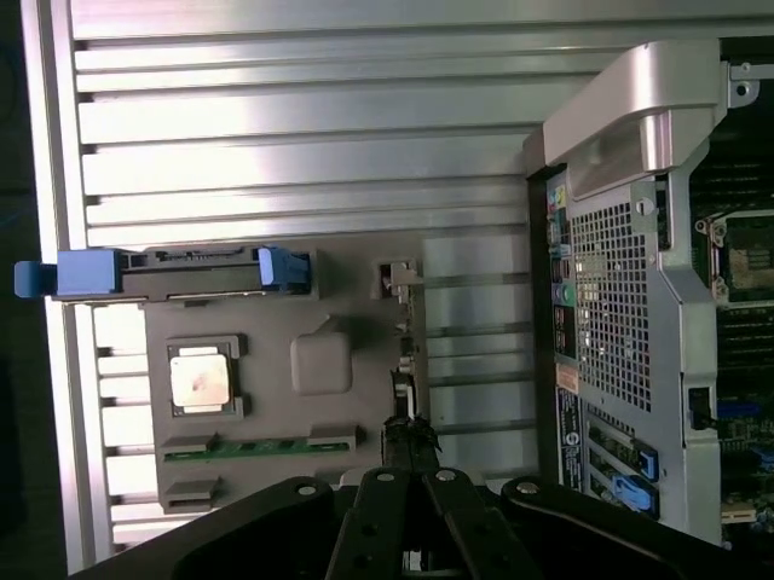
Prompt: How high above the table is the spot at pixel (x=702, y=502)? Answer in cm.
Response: approximately 16.3 cm

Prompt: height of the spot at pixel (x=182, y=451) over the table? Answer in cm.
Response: approximately 3.1 cm

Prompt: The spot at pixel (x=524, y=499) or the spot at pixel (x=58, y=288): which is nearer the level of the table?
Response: the spot at pixel (x=58, y=288)

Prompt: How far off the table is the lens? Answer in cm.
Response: approximately 37.8 cm

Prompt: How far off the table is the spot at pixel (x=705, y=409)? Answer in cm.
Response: approximately 16.3 cm

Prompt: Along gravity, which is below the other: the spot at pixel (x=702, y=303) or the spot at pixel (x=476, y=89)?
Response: the spot at pixel (x=476, y=89)

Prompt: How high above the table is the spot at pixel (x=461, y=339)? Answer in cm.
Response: approximately 0.0 cm

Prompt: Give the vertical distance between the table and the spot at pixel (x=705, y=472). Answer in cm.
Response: approximately 16.3 cm

